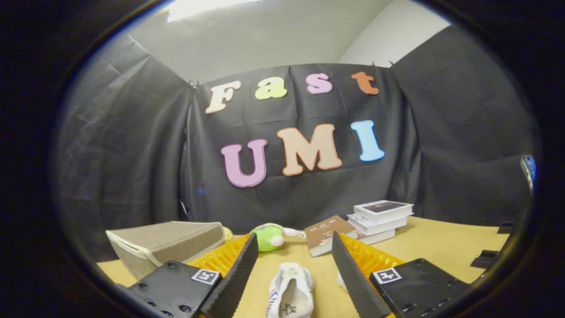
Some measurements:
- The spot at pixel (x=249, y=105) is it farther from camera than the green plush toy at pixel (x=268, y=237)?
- yes
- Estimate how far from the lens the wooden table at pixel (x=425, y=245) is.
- 0.277 meters or so.
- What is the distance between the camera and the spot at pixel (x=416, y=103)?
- Looks like 0.859 meters.
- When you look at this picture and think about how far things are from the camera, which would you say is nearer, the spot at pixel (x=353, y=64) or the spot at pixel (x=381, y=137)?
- The closer one is the spot at pixel (x=381, y=137).
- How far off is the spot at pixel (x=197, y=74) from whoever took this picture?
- The depth is 1.146 meters.
